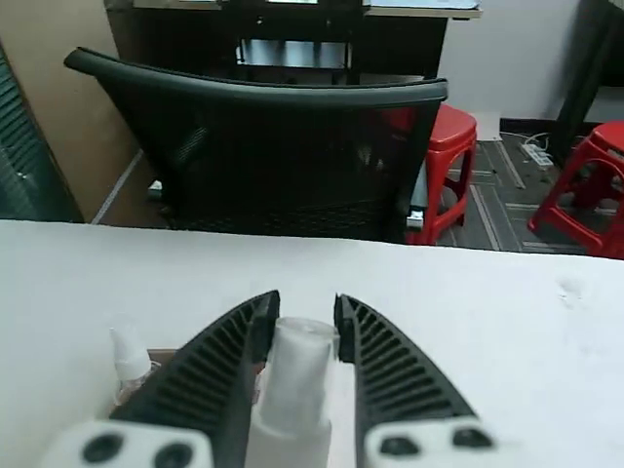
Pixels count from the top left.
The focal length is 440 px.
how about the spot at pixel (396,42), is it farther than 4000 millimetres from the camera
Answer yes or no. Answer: no
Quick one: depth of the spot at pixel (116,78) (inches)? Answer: 20.4 inches, roughly.
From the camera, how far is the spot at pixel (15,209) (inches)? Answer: The depth is 42.3 inches.
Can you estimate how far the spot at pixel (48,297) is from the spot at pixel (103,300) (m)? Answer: ~0.065 metres
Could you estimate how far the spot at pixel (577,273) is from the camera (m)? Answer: Approximately 0.546 metres.
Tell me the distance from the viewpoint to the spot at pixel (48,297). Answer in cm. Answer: The camera is 51.1 centimetres from the spot at pixel (48,297).
